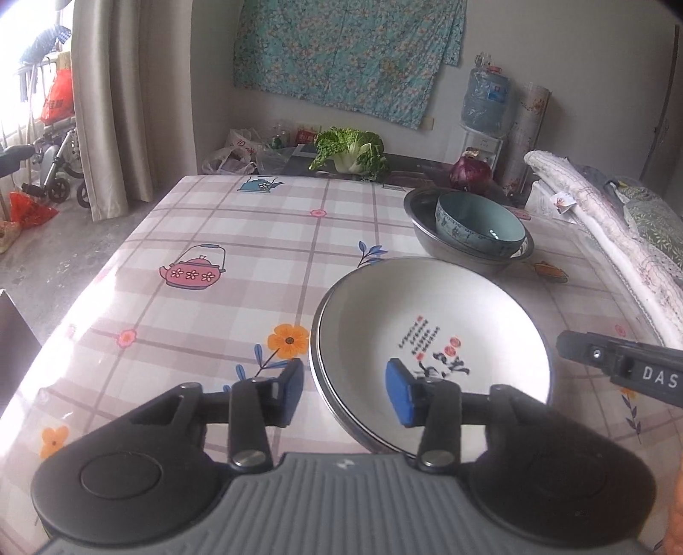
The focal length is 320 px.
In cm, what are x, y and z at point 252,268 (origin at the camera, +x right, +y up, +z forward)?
(-9.3, 2.3, 31.6)

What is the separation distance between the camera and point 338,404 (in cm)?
17.6

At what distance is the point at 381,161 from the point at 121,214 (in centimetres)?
129.9

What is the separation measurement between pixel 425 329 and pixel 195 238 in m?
0.276

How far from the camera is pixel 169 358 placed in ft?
0.735

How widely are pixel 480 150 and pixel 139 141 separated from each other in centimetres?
185.4

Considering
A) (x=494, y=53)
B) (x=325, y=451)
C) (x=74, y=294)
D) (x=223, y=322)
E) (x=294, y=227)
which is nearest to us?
(x=325, y=451)

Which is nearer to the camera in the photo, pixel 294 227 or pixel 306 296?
pixel 306 296

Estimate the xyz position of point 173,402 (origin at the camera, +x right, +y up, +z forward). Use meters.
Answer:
(-0.050, -0.032, 0.079)

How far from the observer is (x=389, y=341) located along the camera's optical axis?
24.6 centimetres

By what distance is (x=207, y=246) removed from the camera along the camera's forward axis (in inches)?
13.23

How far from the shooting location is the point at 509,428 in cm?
6.5

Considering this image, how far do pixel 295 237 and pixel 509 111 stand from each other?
1948 millimetres

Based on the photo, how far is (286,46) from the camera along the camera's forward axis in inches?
57.46

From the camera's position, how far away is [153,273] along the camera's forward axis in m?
0.295

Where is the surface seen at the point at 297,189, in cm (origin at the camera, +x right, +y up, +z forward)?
(-7.1, 15.4, 46.3)

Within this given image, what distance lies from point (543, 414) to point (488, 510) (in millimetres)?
40

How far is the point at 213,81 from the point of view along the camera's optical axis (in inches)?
53.99

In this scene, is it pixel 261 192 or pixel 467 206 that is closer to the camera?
pixel 467 206

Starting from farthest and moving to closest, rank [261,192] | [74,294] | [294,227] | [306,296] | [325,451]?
[74,294], [261,192], [294,227], [306,296], [325,451]

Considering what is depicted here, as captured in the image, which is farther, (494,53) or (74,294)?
(494,53)

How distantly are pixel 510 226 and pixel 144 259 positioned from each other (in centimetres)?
43.9

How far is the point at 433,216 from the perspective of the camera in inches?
14.71
